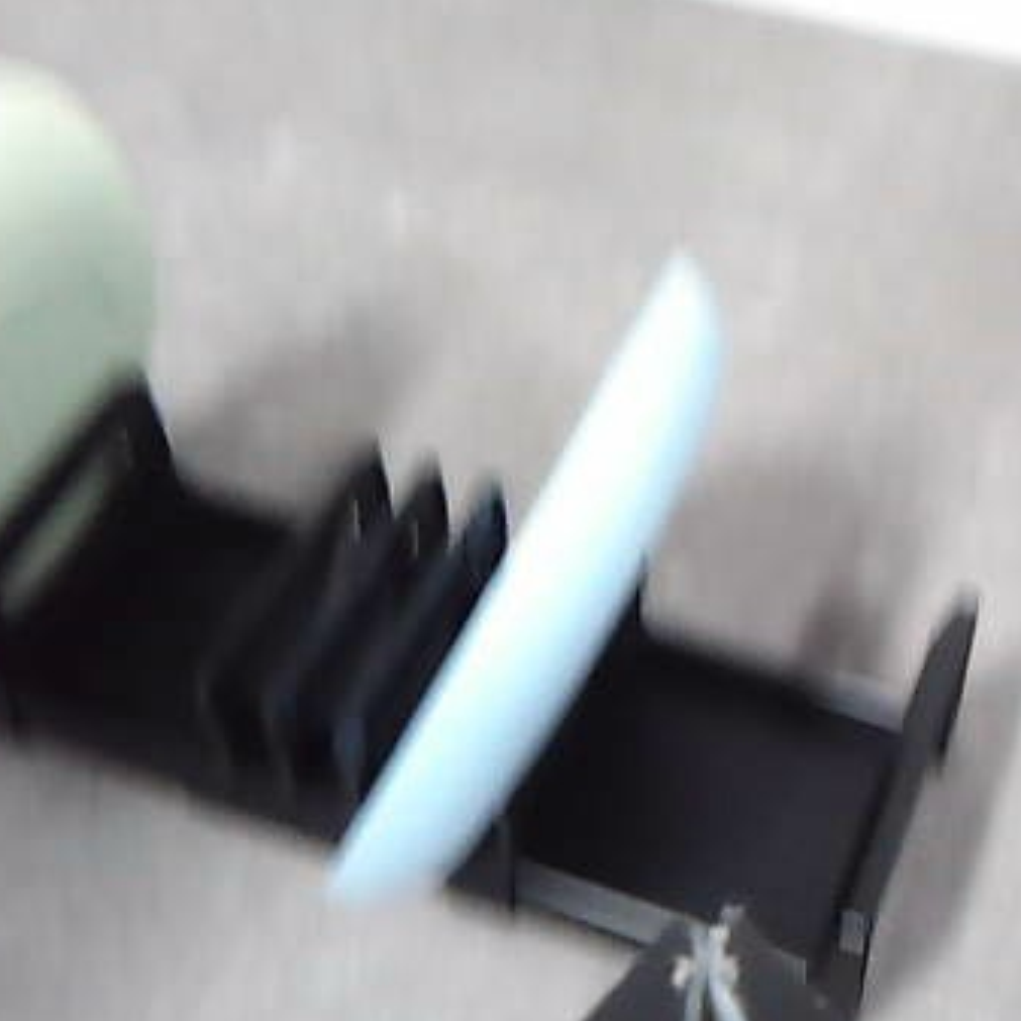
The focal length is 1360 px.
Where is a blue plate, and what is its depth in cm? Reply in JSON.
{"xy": [537, 616], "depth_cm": 29.7}
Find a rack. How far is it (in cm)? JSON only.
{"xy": [716, 737], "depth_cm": 47.5}
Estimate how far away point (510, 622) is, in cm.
29.5
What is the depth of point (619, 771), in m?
0.468
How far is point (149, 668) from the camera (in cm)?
49.0
